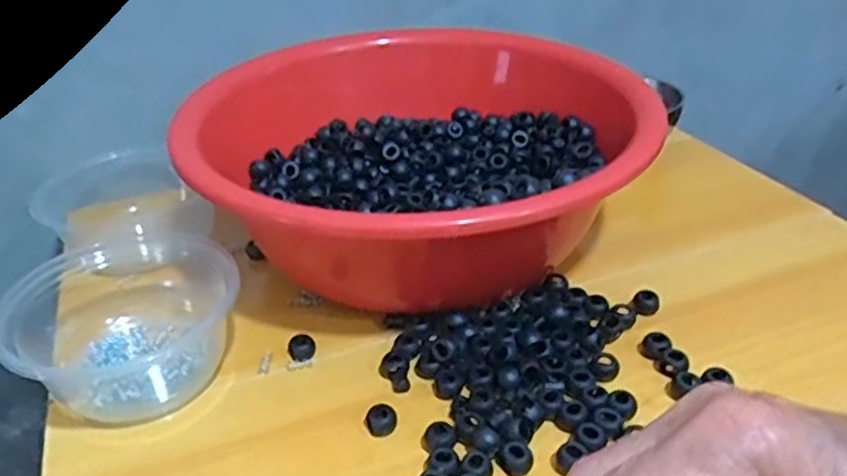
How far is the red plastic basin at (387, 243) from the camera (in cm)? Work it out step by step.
Edges: (168, 149), (663, 149)
Actual size ≈ 38.1 cm
Apparent size = 663 − 168 = 495 px
Focal length ≈ 700 px
Distance from the camera = focal length × actual size ÷ apparent size = 700 × 38.1 ÷ 495 = 53.9 cm
